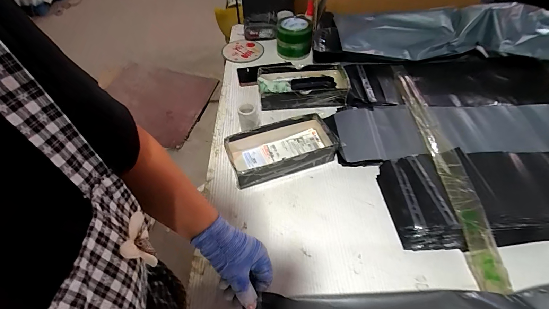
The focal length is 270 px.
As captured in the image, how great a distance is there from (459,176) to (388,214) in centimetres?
15.8

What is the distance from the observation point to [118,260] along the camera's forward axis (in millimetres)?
219

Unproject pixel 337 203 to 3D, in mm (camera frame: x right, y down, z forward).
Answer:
(122, 95, 517)

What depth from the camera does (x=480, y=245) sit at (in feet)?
1.443

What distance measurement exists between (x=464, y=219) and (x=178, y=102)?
1.964 metres

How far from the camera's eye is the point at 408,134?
60.6 cm

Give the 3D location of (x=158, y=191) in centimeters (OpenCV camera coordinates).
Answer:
(-16.5, 5.3, 38.2)

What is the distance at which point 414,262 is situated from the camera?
44.2 centimetres

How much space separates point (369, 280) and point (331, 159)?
0.799 feet

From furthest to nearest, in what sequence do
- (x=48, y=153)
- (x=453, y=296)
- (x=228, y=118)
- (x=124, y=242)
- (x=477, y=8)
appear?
1. (x=477, y=8)
2. (x=228, y=118)
3. (x=453, y=296)
4. (x=124, y=242)
5. (x=48, y=153)

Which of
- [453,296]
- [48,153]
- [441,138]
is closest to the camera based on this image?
[48,153]

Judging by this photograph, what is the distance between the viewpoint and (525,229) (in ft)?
1.497

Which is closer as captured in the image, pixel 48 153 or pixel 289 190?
pixel 48 153

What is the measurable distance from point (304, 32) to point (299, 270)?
0.649 m

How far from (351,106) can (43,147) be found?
1.947 feet

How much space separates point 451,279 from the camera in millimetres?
424

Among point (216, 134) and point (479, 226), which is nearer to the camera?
point (479, 226)

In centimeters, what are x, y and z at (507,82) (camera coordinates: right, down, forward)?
(65.7, -20.4, 75.7)

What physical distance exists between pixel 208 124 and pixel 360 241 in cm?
154.5

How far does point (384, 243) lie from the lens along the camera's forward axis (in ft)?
1.525

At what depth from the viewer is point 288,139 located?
607 millimetres

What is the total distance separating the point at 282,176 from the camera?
0.550 metres

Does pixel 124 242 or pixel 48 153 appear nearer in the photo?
pixel 48 153
